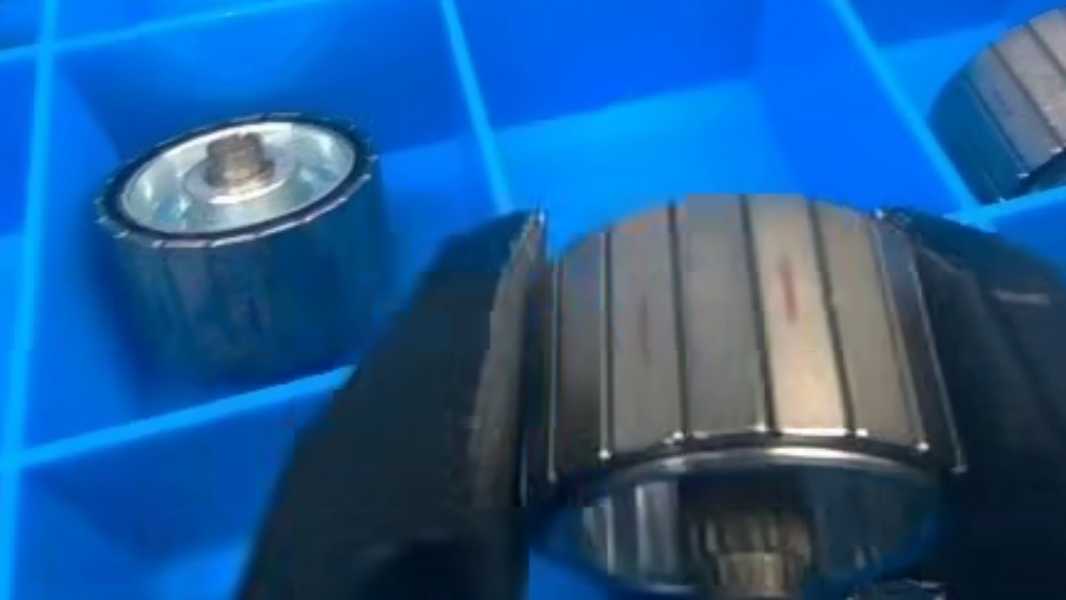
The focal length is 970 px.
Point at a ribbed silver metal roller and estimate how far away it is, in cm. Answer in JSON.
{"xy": [741, 449], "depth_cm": 7.0}
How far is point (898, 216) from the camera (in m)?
0.102
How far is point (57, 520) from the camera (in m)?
0.095
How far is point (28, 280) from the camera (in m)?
0.104
